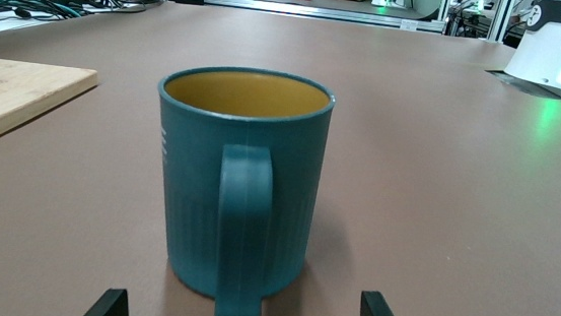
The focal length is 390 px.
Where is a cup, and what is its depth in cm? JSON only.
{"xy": [243, 129], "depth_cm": 14.6}
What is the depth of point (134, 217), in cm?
23.9
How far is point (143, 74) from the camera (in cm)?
53.0
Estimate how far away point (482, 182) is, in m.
0.332
